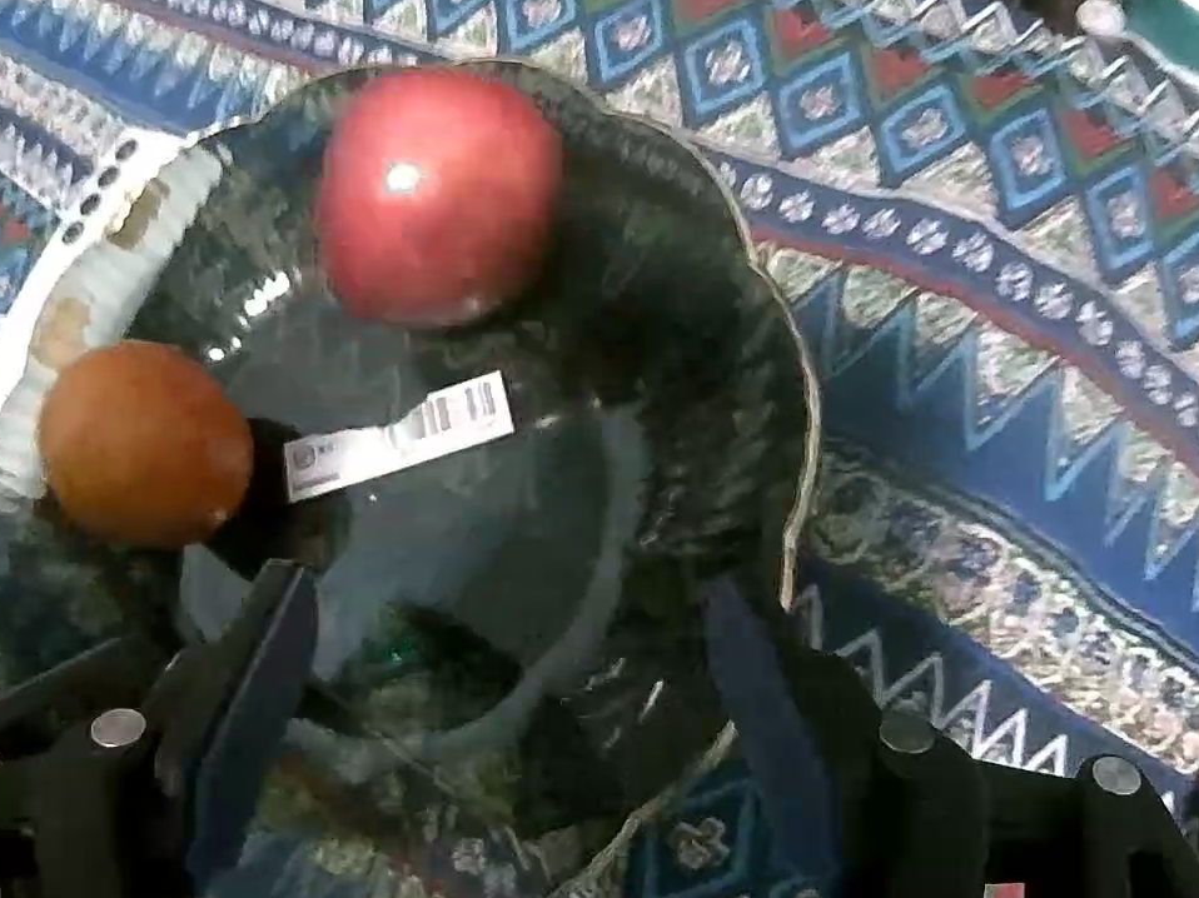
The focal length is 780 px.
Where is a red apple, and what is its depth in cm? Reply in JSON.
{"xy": [437, 194], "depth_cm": 17.4}
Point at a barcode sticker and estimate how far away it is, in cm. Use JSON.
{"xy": [406, 435], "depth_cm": 22.8}
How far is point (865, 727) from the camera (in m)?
0.074
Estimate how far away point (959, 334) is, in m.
0.177
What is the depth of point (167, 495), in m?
0.194
